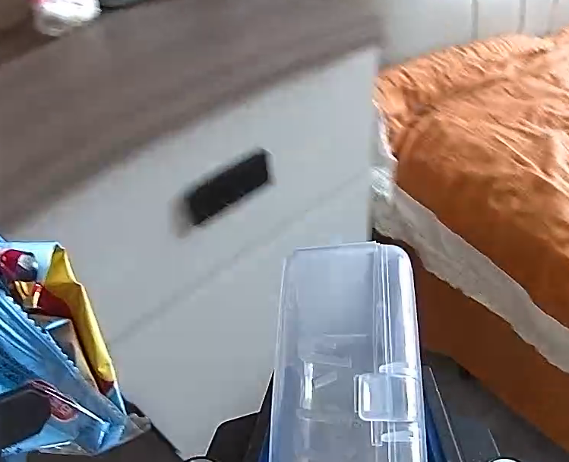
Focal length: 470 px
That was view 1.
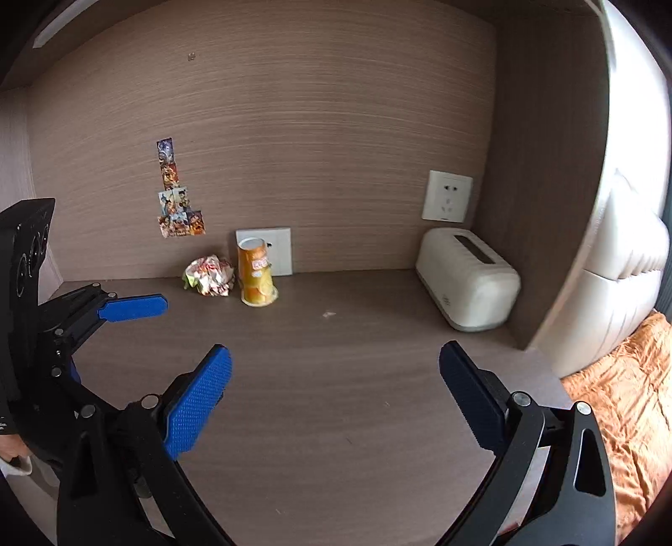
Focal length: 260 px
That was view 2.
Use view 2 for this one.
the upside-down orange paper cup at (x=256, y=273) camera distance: 327 millimeters
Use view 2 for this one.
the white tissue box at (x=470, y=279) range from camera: 282 millimeters
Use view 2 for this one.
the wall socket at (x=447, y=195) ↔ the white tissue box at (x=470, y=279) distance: 160 millimeters
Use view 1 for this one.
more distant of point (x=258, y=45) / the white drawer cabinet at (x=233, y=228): the white drawer cabinet at (x=233, y=228)
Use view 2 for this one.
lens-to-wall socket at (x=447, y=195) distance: 370 millimeters
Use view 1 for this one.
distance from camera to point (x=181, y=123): 274 millimeters
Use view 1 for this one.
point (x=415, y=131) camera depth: 680 millimeters
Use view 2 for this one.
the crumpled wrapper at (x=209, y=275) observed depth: 342 millimeters
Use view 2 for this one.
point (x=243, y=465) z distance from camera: 165 millimeters
